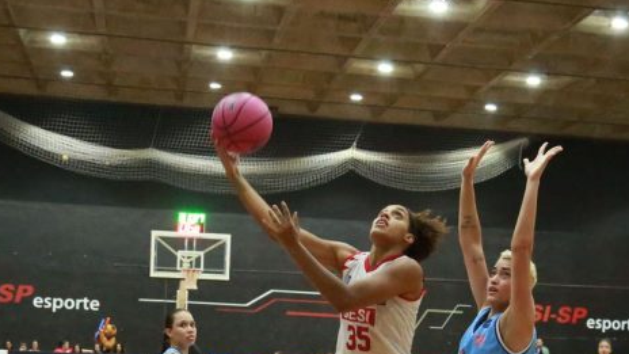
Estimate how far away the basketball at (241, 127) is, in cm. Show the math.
Opposite edges: (241, 92), (241, 155)
Physical size ≈ 28.2 cm
Size in pixels = 155 - 92 = 63 px
Focal length ≈ 1030 px
Depth = focal length × physical size / size in pixels = 1030 × 28.2 / 63 = 461.0 cm
